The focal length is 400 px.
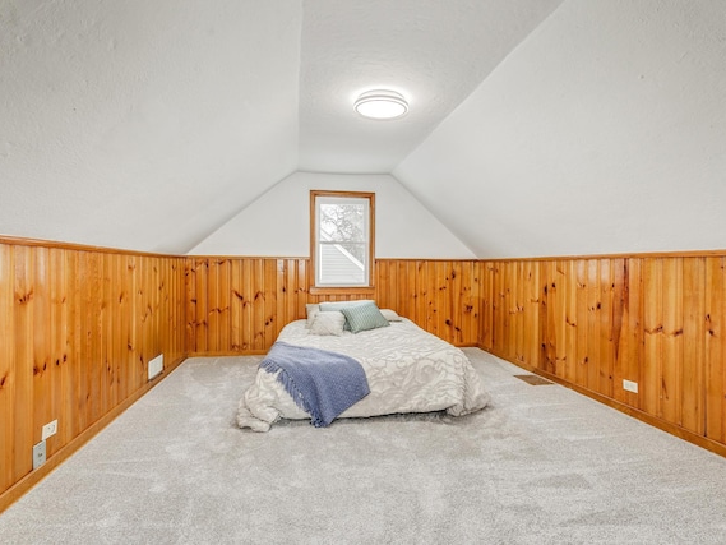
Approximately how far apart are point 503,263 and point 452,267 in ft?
2.10

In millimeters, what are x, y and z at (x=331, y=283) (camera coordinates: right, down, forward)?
(-367, 133, 4632)

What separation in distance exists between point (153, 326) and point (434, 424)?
8.14 feet

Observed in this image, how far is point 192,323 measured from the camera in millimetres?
4361

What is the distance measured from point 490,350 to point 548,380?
1105 millimetres

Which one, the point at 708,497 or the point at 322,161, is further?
the point at 322,161

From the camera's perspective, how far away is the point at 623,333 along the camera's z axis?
9.05 feet

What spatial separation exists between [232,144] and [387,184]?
7.88 feet

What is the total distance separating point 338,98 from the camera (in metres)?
2.53

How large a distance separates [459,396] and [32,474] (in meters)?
2.29

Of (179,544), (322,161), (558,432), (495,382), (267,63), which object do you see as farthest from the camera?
(322,161)

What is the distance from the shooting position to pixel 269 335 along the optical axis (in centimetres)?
445

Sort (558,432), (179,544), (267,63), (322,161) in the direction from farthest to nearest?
1. (322,161)
2. (558,432)
3. (267,63)
4. (179,544)

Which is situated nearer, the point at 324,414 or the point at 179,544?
the point at 179,544

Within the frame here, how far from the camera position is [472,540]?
144cm

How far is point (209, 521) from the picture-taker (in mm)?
1577

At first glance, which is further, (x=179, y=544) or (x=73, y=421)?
(x=73, y=421)

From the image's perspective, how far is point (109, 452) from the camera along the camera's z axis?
2174mm

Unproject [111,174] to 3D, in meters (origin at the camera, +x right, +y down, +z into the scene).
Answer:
(-1.13, -0.44, 1.81)

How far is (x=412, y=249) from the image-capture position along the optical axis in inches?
186

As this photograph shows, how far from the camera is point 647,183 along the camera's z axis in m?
2.02

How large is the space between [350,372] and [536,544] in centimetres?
144

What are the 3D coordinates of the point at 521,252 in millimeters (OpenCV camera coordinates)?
(1566, -202, 3868)
